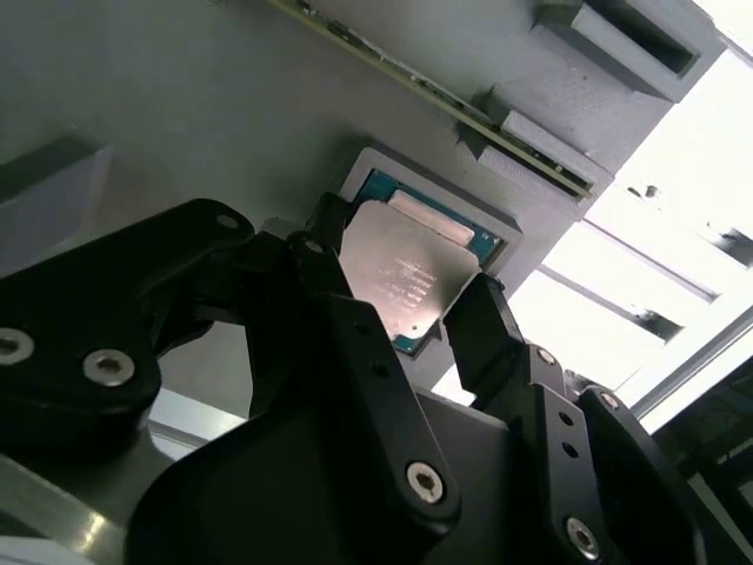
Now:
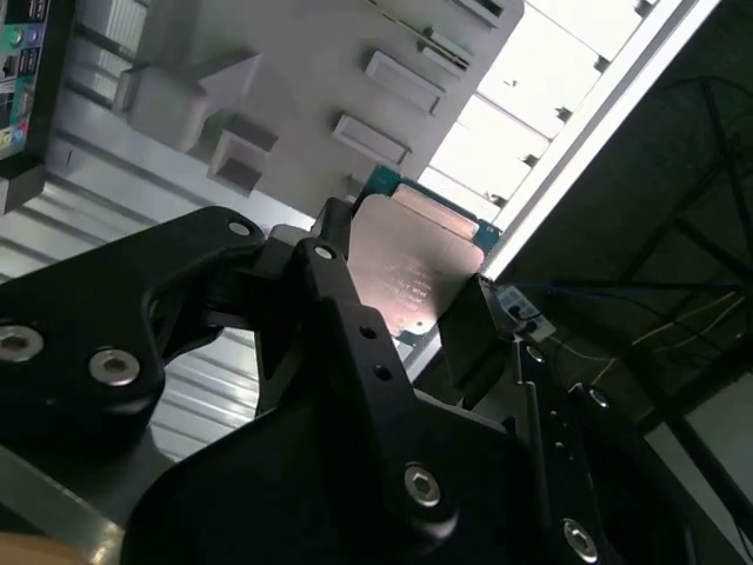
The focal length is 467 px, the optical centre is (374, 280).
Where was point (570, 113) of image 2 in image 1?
out of view
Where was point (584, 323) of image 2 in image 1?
hidden
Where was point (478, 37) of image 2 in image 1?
[599, 110]
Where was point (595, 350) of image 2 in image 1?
hidden
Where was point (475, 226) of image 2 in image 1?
moved
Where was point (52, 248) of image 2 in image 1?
out of view
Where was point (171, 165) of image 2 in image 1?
out of view
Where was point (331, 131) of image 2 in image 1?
hidden
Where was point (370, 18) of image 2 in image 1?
[350, 69]
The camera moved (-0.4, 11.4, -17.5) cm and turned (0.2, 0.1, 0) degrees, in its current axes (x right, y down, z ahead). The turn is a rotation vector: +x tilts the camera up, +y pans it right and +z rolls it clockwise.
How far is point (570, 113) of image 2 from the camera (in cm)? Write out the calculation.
Match in image 1: out of view, so can't triangulate
Depth ≈ 34.6 cm
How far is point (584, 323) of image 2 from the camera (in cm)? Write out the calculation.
Match in image 1: hidden, so can't triangulate
Depth ≈ 141.0 cm
